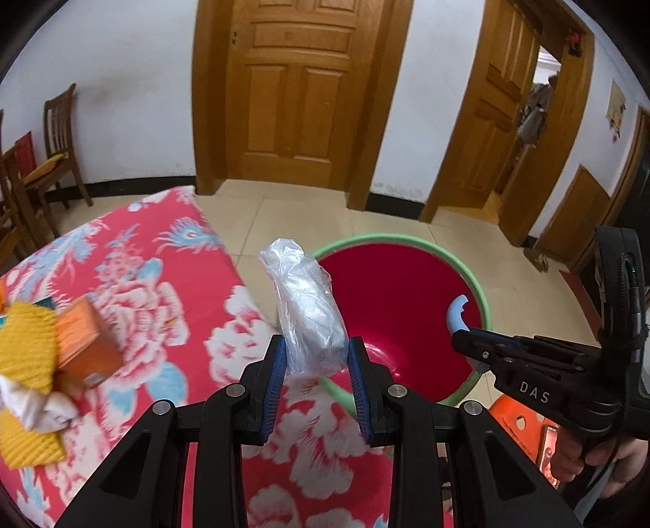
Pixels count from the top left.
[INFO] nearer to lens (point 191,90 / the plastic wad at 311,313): The plastic wad at 311,313
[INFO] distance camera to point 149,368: 15.1 centimetres
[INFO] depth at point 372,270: 36.7 centimetres
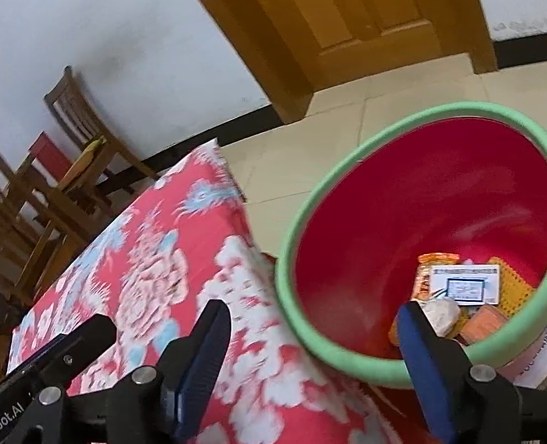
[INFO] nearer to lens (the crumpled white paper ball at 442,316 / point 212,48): The crumpled white paper ball at 442,316
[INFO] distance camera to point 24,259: 107.9 centimetres
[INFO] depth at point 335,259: 35.0 centimetres
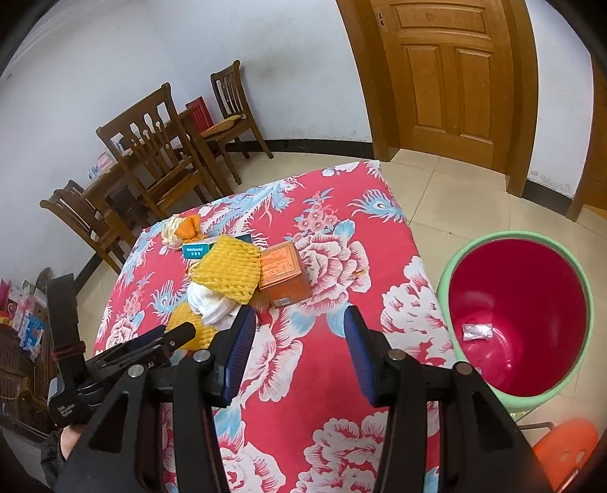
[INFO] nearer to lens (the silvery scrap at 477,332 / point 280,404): Point 280,404
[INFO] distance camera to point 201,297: 21.8 centimetres
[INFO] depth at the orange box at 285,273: 22.4 centimetres
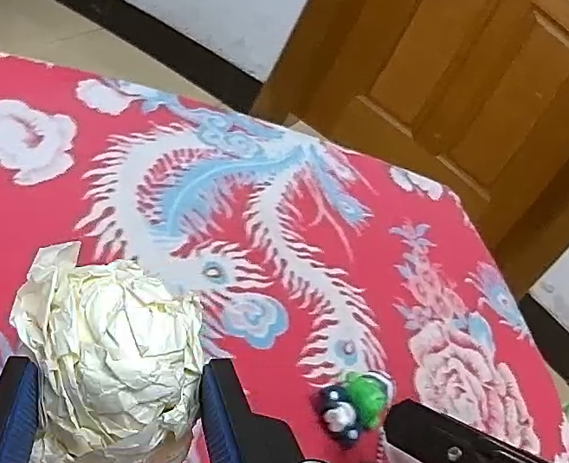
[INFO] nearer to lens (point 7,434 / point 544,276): Point 7,434
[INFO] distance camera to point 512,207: 161.7 centimetres
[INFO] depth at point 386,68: 158.8 centimetres
